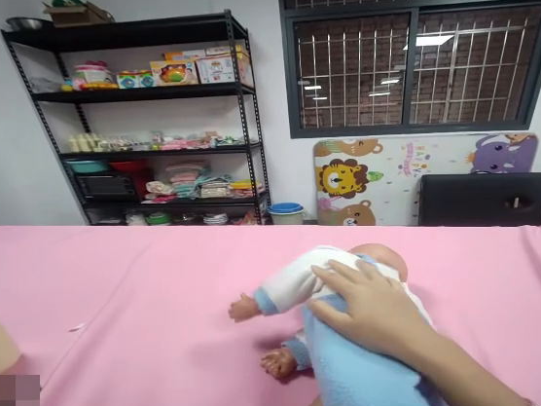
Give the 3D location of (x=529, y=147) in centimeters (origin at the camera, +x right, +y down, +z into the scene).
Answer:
(195.8, -55.6, 218.7)

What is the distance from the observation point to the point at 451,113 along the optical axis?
246.5 cm

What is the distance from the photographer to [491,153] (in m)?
2.206

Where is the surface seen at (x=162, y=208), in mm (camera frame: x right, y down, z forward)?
(-895, 73, 2772)

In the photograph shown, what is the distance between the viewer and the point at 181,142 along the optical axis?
230.1cm

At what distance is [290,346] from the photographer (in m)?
0.355

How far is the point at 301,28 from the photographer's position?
214.0 centimetres

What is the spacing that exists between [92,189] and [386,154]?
7.778 ft

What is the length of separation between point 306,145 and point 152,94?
3.560 feet

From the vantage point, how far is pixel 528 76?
200.8cm

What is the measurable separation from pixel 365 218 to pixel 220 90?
60.09 inches

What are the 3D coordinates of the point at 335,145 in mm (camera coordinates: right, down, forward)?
(471, -540, 2225)

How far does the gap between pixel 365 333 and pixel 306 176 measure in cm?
212.2

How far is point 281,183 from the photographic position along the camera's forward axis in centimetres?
244.5

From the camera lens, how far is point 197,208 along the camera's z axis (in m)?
2.554

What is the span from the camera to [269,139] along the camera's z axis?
7.656 ft

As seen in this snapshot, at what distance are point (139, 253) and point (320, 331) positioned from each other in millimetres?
617
